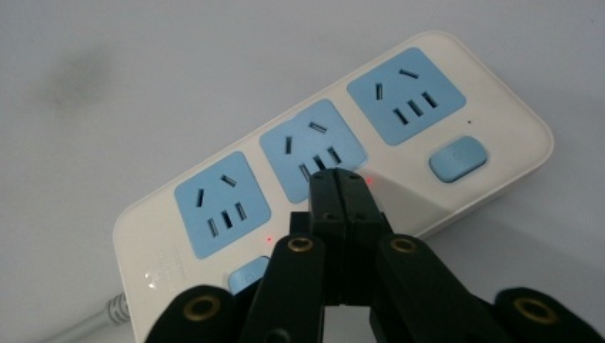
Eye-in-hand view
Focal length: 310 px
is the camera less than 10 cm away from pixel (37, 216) nope
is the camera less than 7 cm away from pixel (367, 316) nope
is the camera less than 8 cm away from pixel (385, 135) nope
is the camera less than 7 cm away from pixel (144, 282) nope
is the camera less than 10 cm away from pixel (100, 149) nope
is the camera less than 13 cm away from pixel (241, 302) yep
